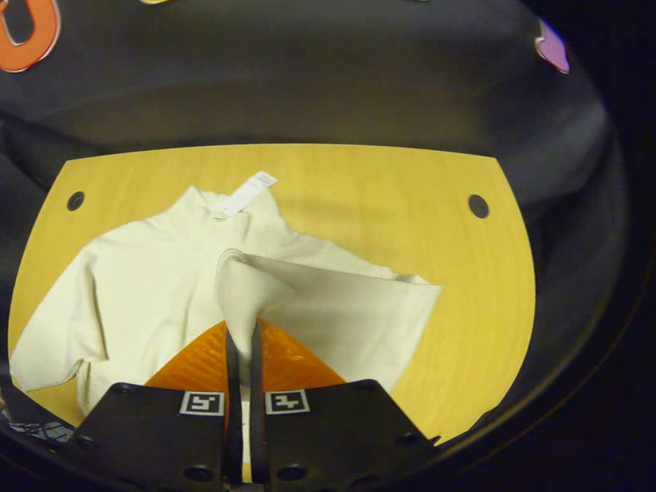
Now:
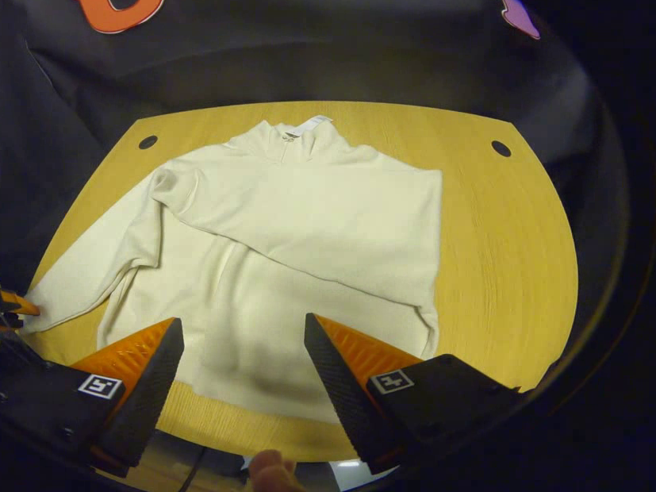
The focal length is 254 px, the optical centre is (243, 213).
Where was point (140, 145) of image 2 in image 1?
[68, 204]
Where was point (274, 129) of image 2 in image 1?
[203, 203]
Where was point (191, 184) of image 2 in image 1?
[120, 275]
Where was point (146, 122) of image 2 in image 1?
[74, 168]
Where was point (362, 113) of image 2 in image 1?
[316, 164]
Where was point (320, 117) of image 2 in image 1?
[261, 177]
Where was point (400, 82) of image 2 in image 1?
[370, 123]
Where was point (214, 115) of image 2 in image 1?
[143, 161]
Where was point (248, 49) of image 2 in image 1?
[171, 87]
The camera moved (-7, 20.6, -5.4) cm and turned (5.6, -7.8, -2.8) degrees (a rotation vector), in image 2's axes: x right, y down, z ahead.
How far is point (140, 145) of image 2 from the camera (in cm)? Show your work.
Match in image 1: (68, 204)
Lens distortion: too large to triangulate
Depth by eye ≈ 64.0 cm
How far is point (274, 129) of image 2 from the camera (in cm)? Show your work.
Match in image 1: (203, 203)
Lens distortion: too large to triangulate
Depth by eye ≈ 49.3 cm
